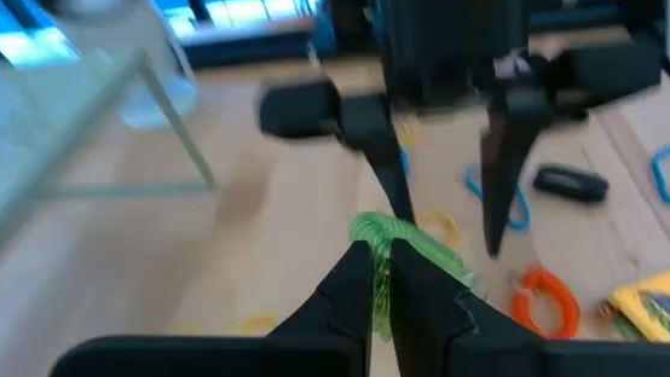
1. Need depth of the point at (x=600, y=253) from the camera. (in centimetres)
approximately 28.5 centimetres
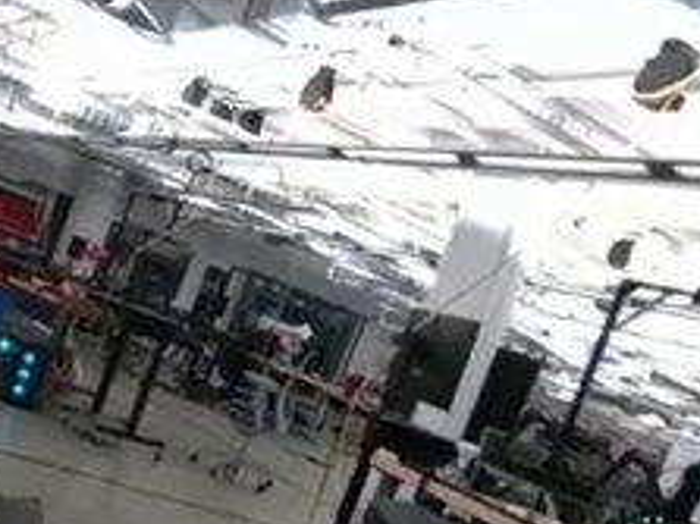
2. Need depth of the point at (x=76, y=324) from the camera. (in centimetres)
approximately 540.7 centimetres
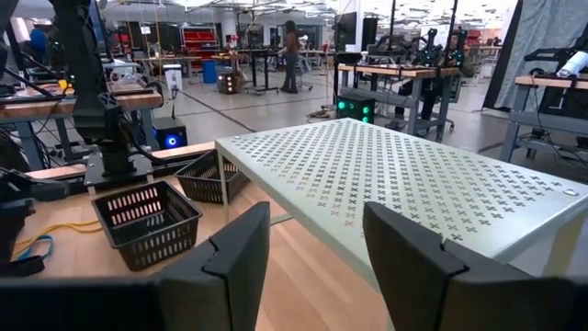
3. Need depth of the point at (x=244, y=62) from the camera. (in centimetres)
approximately 549.7 centimetres
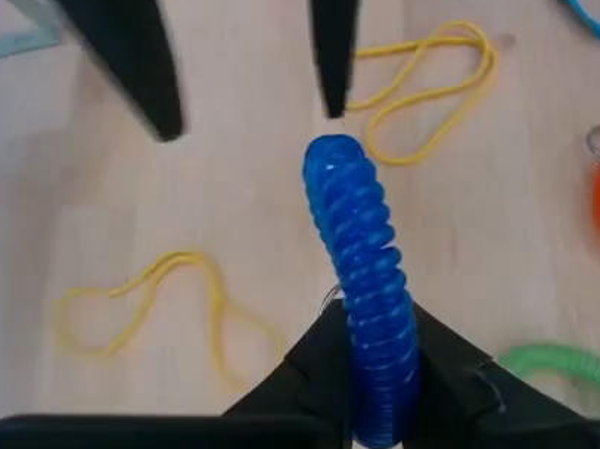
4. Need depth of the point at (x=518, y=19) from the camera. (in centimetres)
approximately 21.2 centimetres
